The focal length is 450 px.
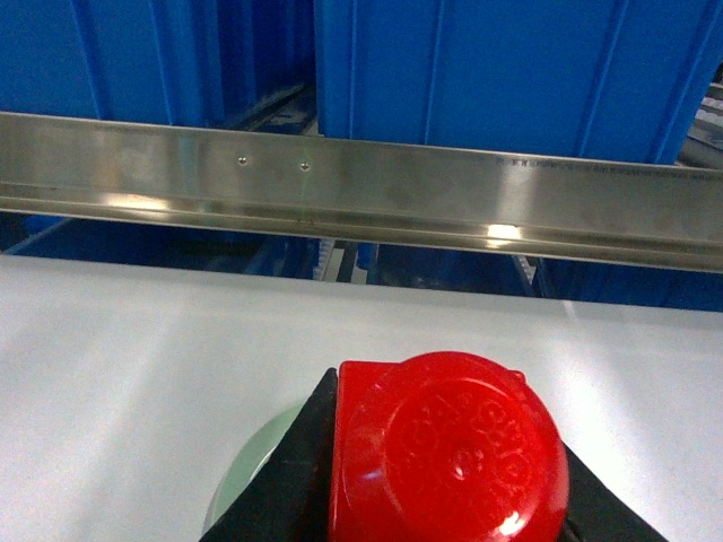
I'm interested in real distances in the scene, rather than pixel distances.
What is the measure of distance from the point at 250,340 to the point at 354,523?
0.400 m

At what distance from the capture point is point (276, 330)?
17.96 inches

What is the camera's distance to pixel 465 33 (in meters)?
0.350

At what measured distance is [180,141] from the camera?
39.8 centimetres

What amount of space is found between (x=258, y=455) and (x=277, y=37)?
0.460 meters

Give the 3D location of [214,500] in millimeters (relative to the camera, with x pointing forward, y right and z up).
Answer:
(324, -112, -160)

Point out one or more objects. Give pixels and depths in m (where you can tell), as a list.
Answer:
- pale green plate (253, 473)
- blue crates (497, 68): 0.362 m
- red cube (446, 451): 0.061 m

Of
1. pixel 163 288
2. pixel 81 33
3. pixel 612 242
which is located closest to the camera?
pixel 81 33

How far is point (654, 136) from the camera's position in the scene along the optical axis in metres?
0.383

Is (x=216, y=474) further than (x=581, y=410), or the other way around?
(x=581, y=410)

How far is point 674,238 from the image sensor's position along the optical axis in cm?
42.2

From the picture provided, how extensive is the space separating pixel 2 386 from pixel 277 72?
1.412 feet

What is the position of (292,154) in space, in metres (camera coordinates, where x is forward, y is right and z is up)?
(0.398, -0.069, 0.110)

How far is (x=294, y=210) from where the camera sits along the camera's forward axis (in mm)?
432

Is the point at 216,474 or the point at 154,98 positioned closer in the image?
the point at 216,474

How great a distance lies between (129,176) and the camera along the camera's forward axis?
16.49 inches

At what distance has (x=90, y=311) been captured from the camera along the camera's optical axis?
0.464 meters

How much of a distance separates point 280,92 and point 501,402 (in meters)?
0.576
